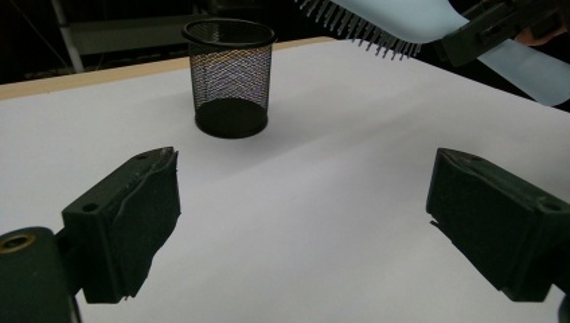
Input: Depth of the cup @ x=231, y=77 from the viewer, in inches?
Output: 11
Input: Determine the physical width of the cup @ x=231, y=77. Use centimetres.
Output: 8
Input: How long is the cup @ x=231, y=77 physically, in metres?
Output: 0.12
